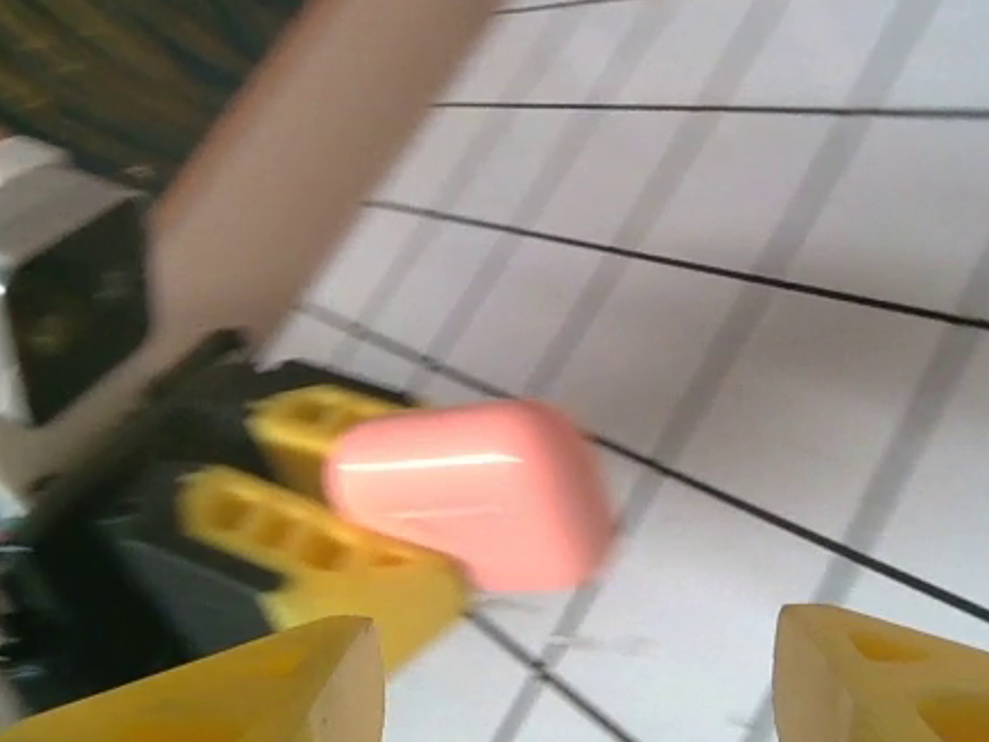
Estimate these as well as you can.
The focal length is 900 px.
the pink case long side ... 0.055 m
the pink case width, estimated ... 0.038 m
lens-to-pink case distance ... 0.174 m
